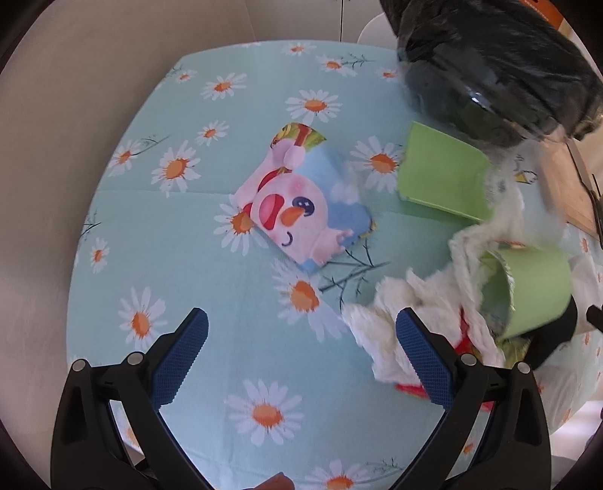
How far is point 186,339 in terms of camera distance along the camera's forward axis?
0.276ft

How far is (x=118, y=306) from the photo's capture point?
16.8 cm

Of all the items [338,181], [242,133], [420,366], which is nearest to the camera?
[420,366]

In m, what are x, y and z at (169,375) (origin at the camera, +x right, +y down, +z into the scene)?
(-0.049, 0.048, 0.066)

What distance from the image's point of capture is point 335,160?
0.489ft

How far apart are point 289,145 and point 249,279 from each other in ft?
0.33

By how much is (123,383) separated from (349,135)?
23.8 centimetres

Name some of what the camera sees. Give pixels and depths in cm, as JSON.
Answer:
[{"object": "pale-blue tablecloth", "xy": [211, 264], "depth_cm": 17.5}, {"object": "pink cartoon-pig packet", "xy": [297, 210], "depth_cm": 15.3}]

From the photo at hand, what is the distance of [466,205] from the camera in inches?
5.99

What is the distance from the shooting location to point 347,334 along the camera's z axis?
155mm

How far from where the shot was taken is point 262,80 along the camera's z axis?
23.6cm

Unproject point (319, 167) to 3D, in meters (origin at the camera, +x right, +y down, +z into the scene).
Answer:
(0.012, -0.051, 0.146)

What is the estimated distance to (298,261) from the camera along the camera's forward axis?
16.2cm

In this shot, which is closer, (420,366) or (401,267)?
(420,366)

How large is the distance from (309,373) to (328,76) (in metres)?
0.31

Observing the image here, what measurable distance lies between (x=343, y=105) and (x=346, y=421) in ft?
0.96

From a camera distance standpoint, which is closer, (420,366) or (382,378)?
(420,366)

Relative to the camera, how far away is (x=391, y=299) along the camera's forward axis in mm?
129
